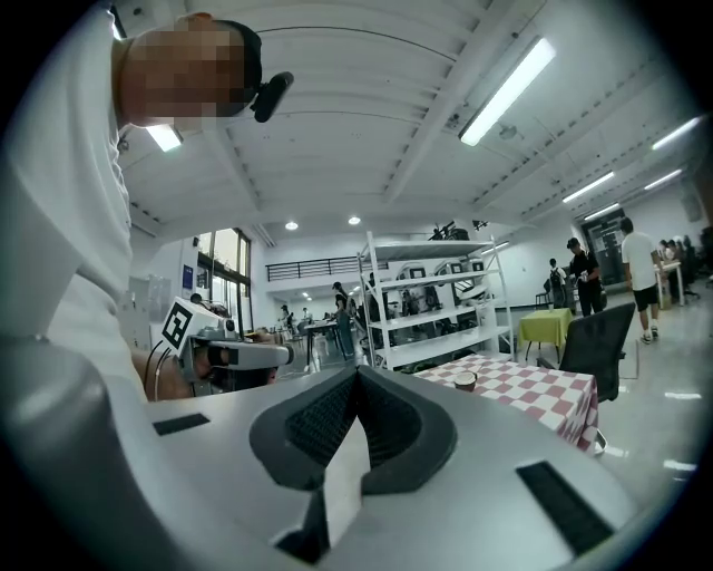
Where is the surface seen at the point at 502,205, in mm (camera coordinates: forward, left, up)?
(2850, -3207, 1767)

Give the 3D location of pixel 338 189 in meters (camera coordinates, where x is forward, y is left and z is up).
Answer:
(2.196, 0.283, 1.368)

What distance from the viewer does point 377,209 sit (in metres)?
2.431

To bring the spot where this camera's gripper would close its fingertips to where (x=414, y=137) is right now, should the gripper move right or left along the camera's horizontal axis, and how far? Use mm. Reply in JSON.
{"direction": "right", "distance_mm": 610}

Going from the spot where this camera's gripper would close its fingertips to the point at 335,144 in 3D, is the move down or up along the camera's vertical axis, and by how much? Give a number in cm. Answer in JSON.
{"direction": "up", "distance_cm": 153.9}

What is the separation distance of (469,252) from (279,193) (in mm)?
3053

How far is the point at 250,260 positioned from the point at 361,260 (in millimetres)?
6195

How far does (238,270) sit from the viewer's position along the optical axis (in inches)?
212.34

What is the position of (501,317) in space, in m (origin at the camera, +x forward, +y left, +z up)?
(4.828, -5.047, -1.116)

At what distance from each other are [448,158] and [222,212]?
128.59 inches

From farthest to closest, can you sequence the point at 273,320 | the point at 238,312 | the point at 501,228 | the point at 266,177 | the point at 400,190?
1. the point at 273,320
2. the point at 238,312
3. the point at 501,228
4. the point at 400,190
5. the point at 266,177

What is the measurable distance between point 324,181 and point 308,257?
17.212 feet

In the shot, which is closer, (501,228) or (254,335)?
(501,228)

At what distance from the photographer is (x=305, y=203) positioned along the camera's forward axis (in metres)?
2.223

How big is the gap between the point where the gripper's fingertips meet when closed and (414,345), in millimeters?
2228

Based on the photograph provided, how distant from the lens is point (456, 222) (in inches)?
112.20

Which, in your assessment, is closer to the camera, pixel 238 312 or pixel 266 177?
pixel 266 177

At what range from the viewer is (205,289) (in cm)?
353.2

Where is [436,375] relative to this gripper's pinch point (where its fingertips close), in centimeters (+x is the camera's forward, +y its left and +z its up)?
(76.8, -46.6, -47.5)

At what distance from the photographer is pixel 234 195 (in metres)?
1.820

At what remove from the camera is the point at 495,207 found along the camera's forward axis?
9.743 feet

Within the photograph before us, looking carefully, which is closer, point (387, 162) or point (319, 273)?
point (387, 162)

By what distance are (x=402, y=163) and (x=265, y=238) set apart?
21.650 feet

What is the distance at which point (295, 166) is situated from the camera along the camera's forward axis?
1.664 m

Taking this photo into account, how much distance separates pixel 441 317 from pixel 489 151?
2.277 metres

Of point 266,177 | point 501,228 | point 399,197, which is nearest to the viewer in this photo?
point 266,177

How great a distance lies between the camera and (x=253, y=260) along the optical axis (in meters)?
6.405
